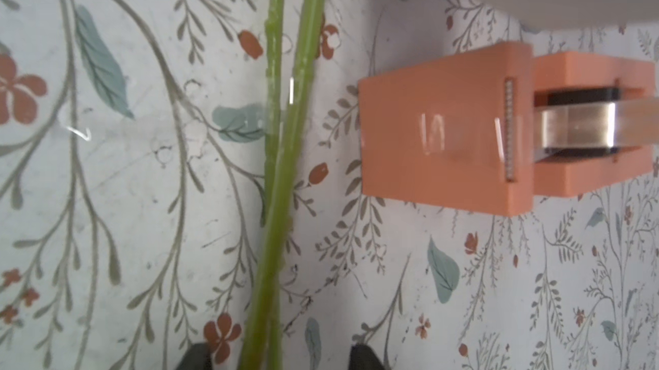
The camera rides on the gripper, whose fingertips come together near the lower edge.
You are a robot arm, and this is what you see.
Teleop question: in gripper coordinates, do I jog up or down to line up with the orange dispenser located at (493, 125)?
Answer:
Up.
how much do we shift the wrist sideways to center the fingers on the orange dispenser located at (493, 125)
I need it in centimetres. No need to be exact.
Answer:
Right 6 cm.
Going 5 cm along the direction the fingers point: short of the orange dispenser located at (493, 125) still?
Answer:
No.
